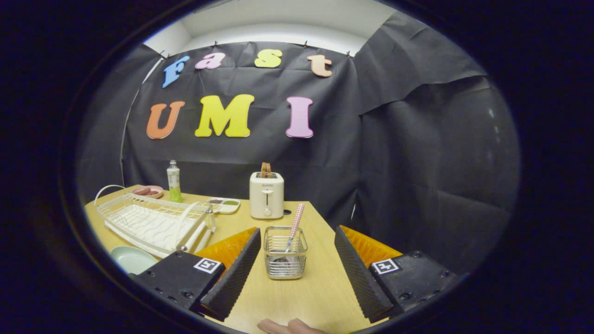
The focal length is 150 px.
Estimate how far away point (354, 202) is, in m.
1.00
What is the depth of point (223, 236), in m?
0.36
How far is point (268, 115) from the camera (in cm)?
83.8
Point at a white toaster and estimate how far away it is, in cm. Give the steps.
Location: (267, 187)
Opposite edges: (249, 195), (283, 195)
Size in the image = 283 - 249 = 34 px
Actual size ≈ 12.0 cm
Distance = focal length * actual size / size in the image = 150 * 12.0 / 34 = 52.9 cm
